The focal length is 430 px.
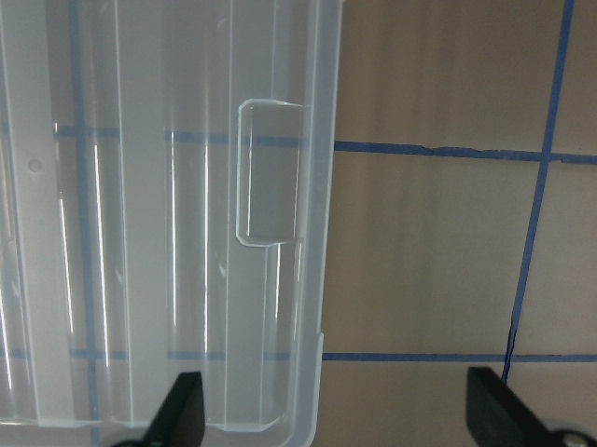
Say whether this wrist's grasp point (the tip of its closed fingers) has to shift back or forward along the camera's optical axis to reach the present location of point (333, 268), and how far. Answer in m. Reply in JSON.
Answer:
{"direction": "forward", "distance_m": 0.315}

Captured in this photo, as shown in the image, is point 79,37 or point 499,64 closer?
point 79,37

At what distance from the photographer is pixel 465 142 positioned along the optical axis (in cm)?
45.2

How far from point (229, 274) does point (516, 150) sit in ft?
1.087

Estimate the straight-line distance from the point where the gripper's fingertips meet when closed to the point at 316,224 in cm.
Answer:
11.1

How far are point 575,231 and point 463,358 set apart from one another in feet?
0.631

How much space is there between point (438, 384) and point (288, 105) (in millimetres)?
368

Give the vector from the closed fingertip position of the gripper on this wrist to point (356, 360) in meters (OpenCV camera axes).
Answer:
(0.054, 0.102, 0.343)

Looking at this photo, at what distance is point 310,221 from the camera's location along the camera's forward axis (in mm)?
257

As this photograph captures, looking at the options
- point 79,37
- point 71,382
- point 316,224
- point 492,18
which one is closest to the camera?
point 316,224

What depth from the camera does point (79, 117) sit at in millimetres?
415

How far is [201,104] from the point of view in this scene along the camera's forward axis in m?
0.422

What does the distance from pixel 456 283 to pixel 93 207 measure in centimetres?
39.7

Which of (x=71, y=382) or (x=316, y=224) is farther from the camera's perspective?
(x=71, y=382)

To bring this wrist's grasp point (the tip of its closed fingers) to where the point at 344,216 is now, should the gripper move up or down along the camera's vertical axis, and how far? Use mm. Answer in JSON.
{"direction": "up", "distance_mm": 65}

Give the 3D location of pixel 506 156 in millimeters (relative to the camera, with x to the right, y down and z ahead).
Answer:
(219, -71, 459)

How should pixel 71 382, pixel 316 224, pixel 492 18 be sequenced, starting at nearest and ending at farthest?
pixel 316 224 → pixel 492 18 → pixel 71 382

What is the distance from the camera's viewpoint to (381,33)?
0.420 metres

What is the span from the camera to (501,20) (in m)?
0.425

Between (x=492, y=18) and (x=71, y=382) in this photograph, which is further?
(x=71, y=382)

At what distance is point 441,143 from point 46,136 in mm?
393

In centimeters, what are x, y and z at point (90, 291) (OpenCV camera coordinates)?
(-22.2, 7.1, 45.7)

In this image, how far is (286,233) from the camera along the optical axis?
0.460 meters

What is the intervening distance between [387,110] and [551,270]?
0.878 ft

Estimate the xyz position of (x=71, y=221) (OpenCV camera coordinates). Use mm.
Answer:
(-231, -2, 438)

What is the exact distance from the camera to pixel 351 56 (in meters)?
0.423

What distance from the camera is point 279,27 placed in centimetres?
41.1
